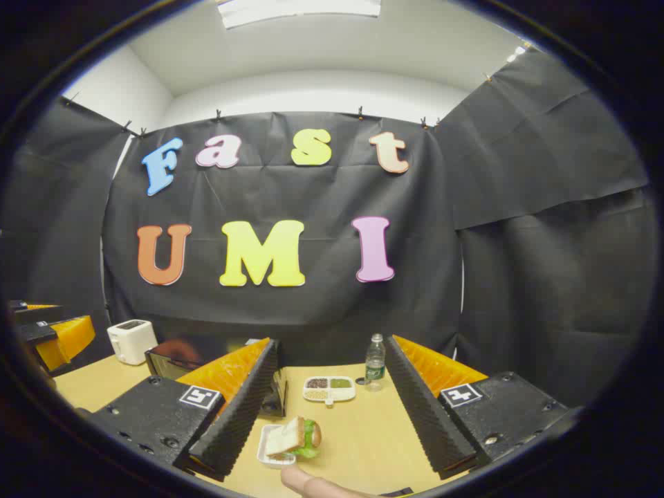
The spot at (319,178) further away than the spot at (506,224)? Write 1 for yes and 0 for no.
=> 1
Hey, which is nearer the camera, the spot at (494,267) or the spot at (446,133)? Answer in a sentence.
=> Comparing how far the spot at (494,267) and the spot at (446,133) are from the camera, the nearer is the spot at (494,267).
Range to the spot at (241,274) in m? Tell me briefly.
=> The spot at (241,274) sits 0.871 m from the camera.
Give me the range from the camera to the spot at (296,290). Measure in m. Answer in a sentence.
=> Looking through the camera, the spot at (296,290) is about 0.889 m away.
Let me know the depth of the spot at (142,284). Measure in m. Answer in a sentence.
=> The range from the camera to the spot at (142,284) is 0.772 m.
If you measured straight from the spot at (142,284) to the spot at (506,224) with a ruler, what would you get in m? Answer in a sentence.
=> The actual distance between the spot at (142,284) and the spot at (506,224) is close to 1.642 m.
Work out how far the spot at (296,290) is from the spot at (319,178). Measure in m. Answer in a sentence.
=> Taking depth into account, the spot at (296,290) and the spot at (319,178) are 0.583 m apart.
